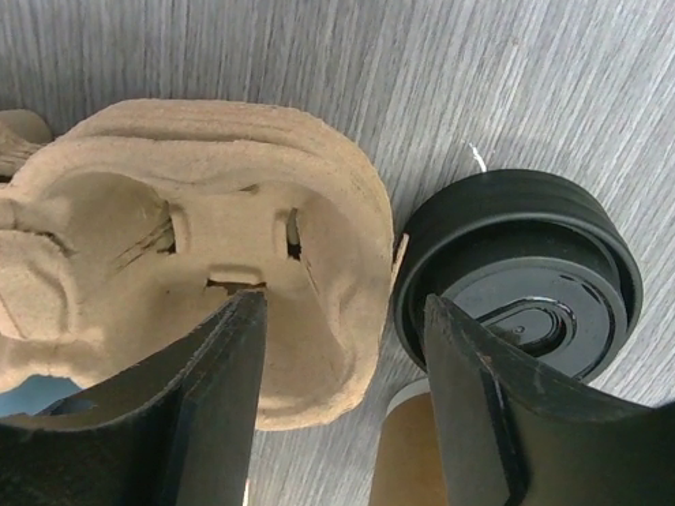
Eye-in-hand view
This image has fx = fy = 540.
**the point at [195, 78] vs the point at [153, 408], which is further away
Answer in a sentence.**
That would be the point at [195, 78].

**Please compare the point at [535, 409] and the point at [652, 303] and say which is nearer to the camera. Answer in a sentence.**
The point at [535, 409] is closer.

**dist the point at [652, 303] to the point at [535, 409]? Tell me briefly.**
189 millimetres

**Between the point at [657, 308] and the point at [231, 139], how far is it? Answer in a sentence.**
I'd say 193 millimetres.

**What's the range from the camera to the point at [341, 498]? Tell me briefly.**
322 millimetres from the camera.

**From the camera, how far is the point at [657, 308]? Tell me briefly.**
Maybe 223 millimetres.

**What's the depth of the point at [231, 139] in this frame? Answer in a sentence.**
Its depth is about 132 millimetres.

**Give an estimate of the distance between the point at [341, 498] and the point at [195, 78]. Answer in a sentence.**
I get 252 millimetres.

